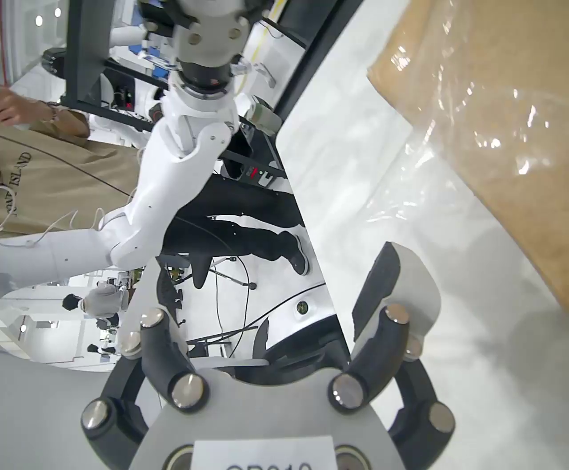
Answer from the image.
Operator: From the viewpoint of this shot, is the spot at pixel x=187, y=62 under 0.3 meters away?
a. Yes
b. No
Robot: a. Yes
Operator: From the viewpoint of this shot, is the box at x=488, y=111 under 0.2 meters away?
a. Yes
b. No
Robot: a. Yes
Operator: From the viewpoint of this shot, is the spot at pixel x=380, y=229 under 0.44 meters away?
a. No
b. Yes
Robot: b. Yes
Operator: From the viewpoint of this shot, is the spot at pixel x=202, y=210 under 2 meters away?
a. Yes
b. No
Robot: a. Yes
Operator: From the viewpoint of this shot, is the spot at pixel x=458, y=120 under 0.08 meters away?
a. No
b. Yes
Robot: a. No
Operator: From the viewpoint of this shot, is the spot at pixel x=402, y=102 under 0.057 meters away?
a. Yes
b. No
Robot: b. No
